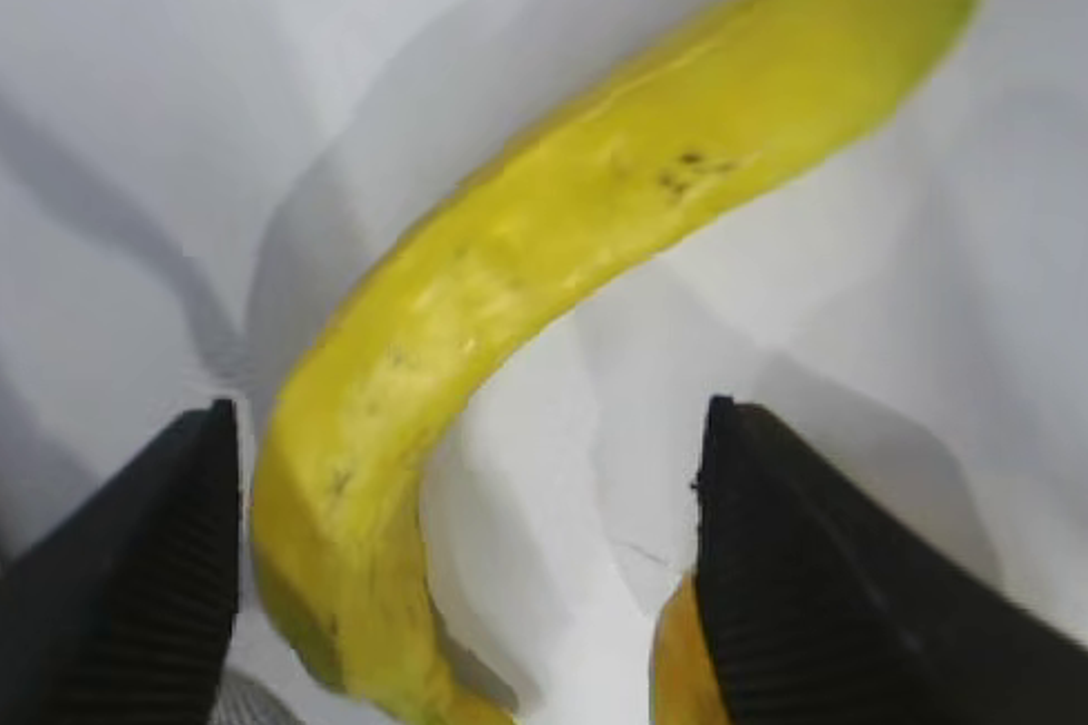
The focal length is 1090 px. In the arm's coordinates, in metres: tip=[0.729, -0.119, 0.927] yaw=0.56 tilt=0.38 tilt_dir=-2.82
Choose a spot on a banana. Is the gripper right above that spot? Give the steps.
Banana: at (583, 228)
Spot straight below the gripper: (613, 260)
Gap right in the picture ≈ -0.005 m
Gap up in the picture ≈ 0.005 m
Picture right, in the arm's axes = (cos(yaw), sin(yaw)) = (cos(0.56), sin(0.56)) = (0.847, 0.531)
Picture up, in the arm's axes = (-sin(yaw), cos(yaw)) = (-0.531, 0.847)
Move = gap right * picture right + gap up * picture up = -0.005 * (0.847, 0.531) + 0.005 * (-0.531, 0.847) = (-0.007, 0.002) m
Goal = tip + move = (0.729, -0.119) + (-0.007, 0.002) = (0.722, -0.117) m
Distance to move = sqrt((-0.007)^2 + 0.002^2) = 0.007 m
Lined up (within 0.02 m)? 0.007 < 0.02, so yes
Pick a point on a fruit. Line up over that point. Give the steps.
Fruit: at (683, 714)
Spot straight below the gripper: (613, 260)
Gap right in the picture ≈ 0.020 m
Gap up in the picture ≈ -0.075 m
Picture right, in the arm's axes = (cos(yaw), sin(yaw)) = (cos(0.56), sin(0.56)) = (0.847, 0.531)
Picture up, in the arm's axes = (-sin(yaw), cos(yaw)) = (-0.531, 0.847)
Move = gap right * picture right + gap up * picture up = 0.020 * (0.847, 0.531) + (-0.075) * (-0.531, 0.847) = (0.057, -0.053) m
Goal = tip + move = (0.729, -0.119) + (0.057, -0.053) = (0.786, -0.172) m
Distance to move = sqrt(0.057^2 + (-0.053)^2) = 0.078 m
Lined up to begin with (within 0.02 m)? 0.078 >= 0.02, so no
